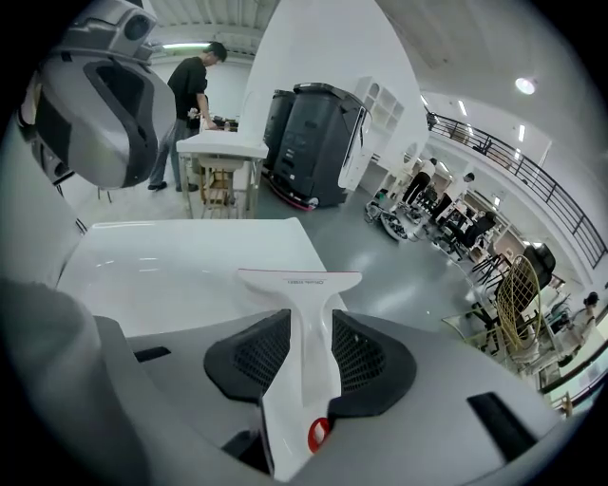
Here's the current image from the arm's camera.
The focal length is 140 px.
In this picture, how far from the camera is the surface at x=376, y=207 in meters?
1.67 meters
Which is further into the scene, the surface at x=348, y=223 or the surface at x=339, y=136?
the surface at x=348, y=223
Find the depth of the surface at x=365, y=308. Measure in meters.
0.75 meters
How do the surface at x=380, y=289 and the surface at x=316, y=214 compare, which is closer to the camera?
the surface at x=380, y=289
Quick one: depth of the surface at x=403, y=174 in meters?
2.61 meters
